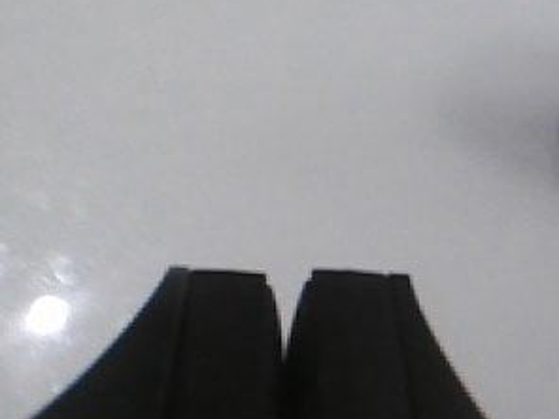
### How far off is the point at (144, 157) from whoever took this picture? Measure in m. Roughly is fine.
0.43 m.

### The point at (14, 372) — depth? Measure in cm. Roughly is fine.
37 cm.

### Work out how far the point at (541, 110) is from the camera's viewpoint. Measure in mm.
460 mm.

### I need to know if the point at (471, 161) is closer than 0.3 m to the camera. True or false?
False.

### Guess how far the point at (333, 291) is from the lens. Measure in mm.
112 mm.

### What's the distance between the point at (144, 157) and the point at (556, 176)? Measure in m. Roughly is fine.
0.19 m.

